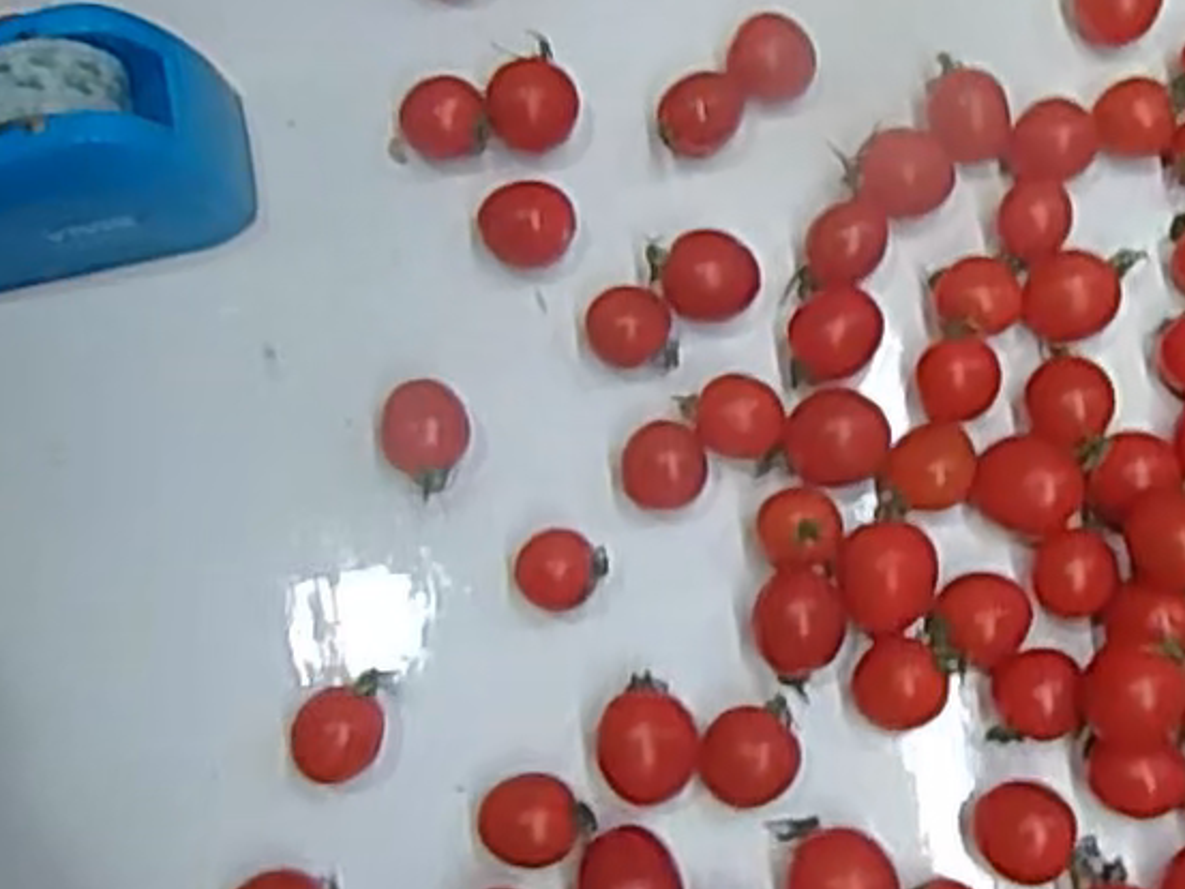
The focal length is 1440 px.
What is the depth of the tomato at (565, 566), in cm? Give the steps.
Edge pixels: (510, 568), (609, 568)
True size ≈ 3.1 cm
Size in pixels = 609 − 510 = 99 px
Distance from the camera = focal length × true size ÷ size in pixels = 1440 × 3.1 ÷ 99 = 45.1 cm
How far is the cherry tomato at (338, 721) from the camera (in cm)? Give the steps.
Edge pixels: (338, 683), (338, 785)
True size ≈ 3.0 cm
Size in pixels = 785 − 683 = 102 px
Distance from the camera = focal length × true size ÷ size in pixels = 1440 × 3.0 ÷ 102 = 42.4 cm
